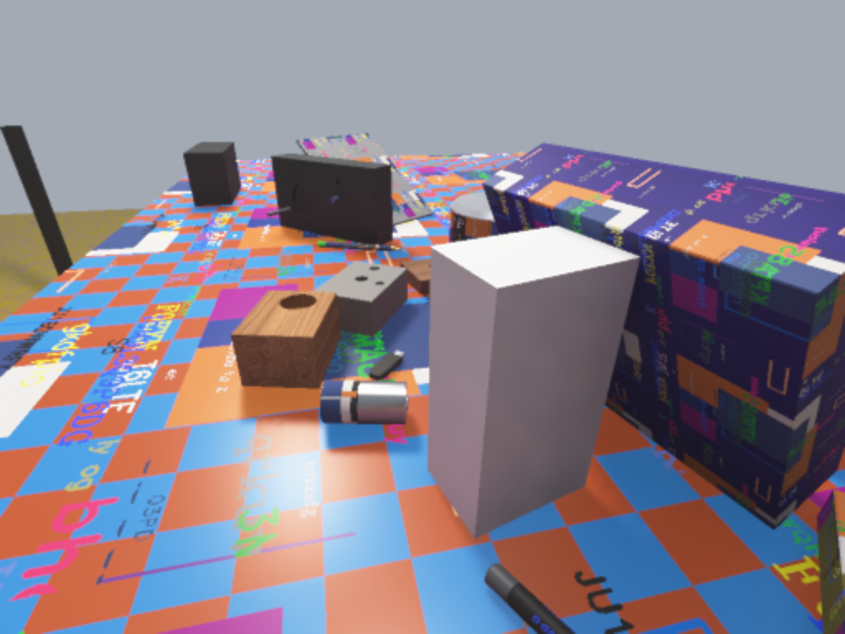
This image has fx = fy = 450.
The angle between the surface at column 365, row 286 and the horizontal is 2°.
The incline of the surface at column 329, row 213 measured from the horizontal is 90°.
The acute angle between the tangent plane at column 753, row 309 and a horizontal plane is 64°.
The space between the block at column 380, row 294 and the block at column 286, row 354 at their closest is 10 millimeters.
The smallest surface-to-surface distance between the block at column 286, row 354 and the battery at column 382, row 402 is 21 millimeters.
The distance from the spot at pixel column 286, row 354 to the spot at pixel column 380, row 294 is 102 millimeters.
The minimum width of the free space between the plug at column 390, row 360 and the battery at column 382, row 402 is 27 millimeters.
